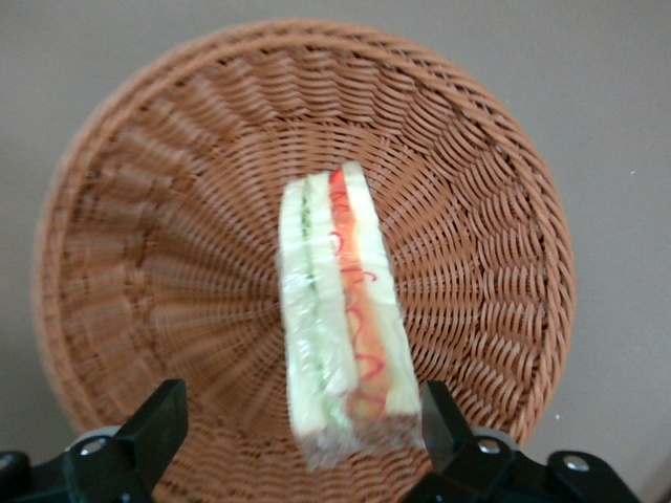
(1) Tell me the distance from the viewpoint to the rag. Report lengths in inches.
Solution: I don't see any rag in this image.
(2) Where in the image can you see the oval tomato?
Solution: I don't see an oval tomato.
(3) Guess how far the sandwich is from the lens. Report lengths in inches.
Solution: approx. 6.5 inches
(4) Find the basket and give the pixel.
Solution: column 158, row 210
